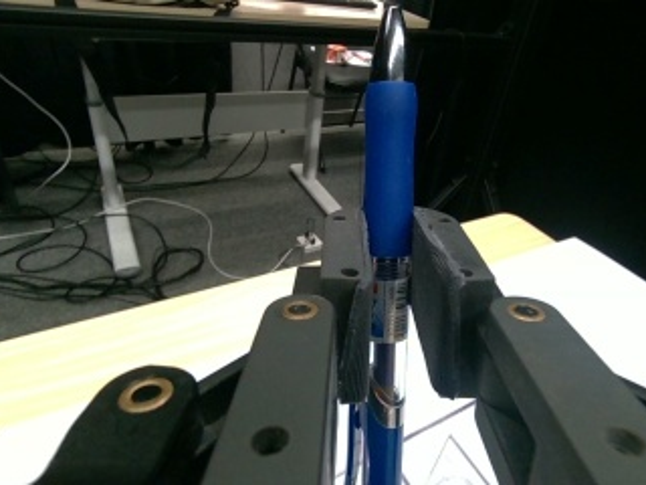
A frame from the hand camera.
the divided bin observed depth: not in frame
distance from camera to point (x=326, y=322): 0.070 m
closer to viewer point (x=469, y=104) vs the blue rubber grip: the blue rubber grip
